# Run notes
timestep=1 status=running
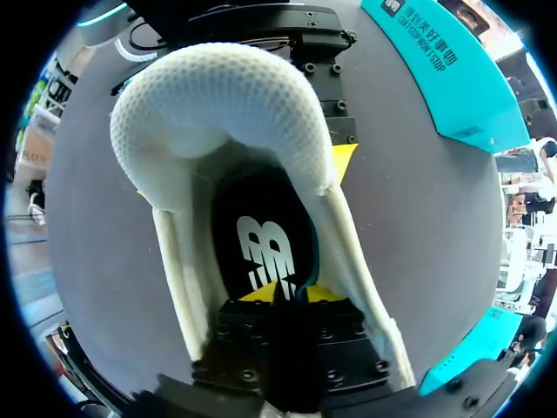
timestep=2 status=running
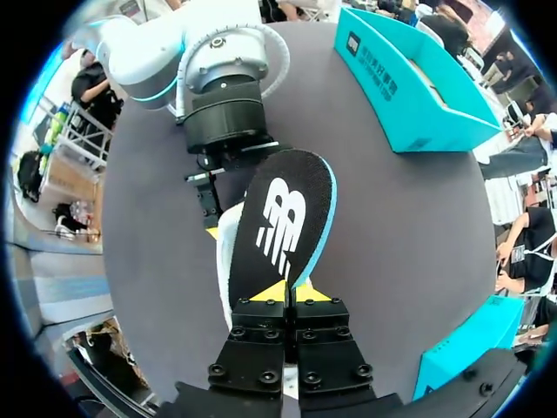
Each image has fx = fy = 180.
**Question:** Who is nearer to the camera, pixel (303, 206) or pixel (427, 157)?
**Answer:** Pixel (303, 206)

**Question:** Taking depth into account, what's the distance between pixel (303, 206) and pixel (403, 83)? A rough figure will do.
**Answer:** Roughly 265mm

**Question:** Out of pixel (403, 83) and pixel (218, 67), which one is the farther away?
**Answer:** Pixel (403, 83)

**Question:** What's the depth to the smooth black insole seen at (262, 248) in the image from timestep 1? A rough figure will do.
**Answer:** Roughly 106mm

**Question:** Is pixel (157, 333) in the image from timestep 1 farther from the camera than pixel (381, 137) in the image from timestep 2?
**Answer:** No

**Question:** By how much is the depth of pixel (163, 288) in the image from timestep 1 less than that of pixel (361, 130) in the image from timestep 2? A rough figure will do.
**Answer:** 165mm

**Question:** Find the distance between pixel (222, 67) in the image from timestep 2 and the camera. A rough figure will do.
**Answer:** Roughly 129mm

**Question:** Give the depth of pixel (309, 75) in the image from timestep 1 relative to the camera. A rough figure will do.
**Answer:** Roughly 67mm

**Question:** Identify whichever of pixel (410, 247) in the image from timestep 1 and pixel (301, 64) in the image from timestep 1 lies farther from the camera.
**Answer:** Pixel (410, 247) in the image from timestep 1

